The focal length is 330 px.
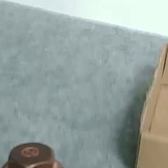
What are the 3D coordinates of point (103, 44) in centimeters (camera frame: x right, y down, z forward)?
(2.7, -5.5, 47.1)

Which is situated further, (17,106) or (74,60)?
(74,60)

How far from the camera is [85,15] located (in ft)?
1.79

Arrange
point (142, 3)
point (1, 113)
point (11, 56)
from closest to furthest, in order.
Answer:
point (1, 113)
point (11, 56)
point (142, 3)

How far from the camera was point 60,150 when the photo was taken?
0.28m

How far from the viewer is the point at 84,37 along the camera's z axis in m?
0.49

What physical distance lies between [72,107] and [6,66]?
12.4 cm

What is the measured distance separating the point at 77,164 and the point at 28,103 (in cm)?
10.3

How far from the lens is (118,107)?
13.48 inches

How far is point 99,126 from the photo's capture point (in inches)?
12.41

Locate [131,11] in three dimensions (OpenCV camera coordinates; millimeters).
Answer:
(68, -106, 507)

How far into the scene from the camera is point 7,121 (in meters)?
0.32

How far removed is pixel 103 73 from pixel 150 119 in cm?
12.6

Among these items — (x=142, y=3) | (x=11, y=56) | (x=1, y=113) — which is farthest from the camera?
(x=142, y=3)

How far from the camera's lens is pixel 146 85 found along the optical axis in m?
0.38

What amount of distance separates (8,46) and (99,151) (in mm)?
244

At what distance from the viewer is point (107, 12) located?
52.6 cm

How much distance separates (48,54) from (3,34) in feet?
0.32

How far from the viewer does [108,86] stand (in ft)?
1.24

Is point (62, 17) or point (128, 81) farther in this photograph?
point (62, 17)

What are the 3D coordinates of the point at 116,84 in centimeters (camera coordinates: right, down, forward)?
(3.7, 0.0, 38.3)

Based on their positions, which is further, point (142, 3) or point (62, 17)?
point (62, 17)

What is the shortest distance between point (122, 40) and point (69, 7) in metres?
0.12
